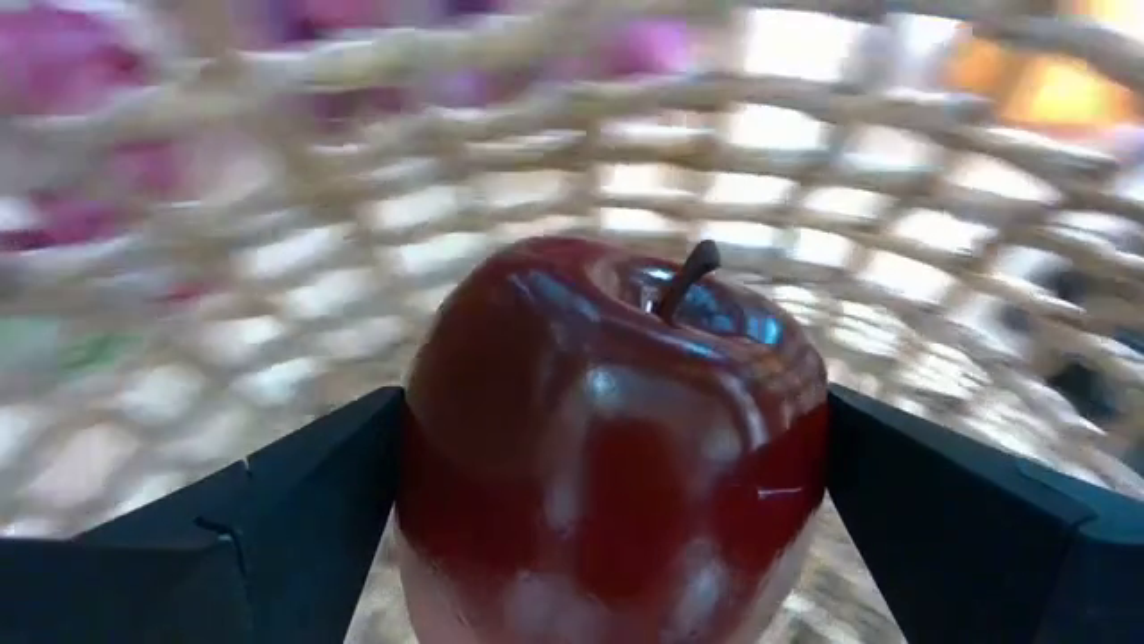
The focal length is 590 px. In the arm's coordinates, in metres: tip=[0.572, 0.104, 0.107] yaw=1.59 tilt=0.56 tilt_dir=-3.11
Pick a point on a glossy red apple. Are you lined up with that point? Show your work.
Glossy red apple: pixel (615, 439)
Going straight down, the gripper lands at: (625, 421)
Gap right in the picture ≈ -0.004 m
Gap up in the picture ≈ -0.004 m
Picture right, in the arm's axes = (cos(yaw), sin(yaw)) = (cos(1.59), sin(1.59)) = (-0.019, 1.000)
Picture up, in the arm's axes = (-sin(yaw), cos(yaw)) = (-1.000, -0.019)
Move = gap right * picture right + gap up * picture up = -0.004 * (-0.019, 1.000) + (-0.004) * (-1.000, -0.019) = (0.004, -0.004) m
New position = tip + move = (0.572, 0.104) + (0.004, -0.004) = (0.576, 0.100) m
Length of the move = sqrt(0.004^2 + (-0.004)^2) = 0.006 m
Lined up (within 0.02 m)? 0.006 < 0.02, so yes
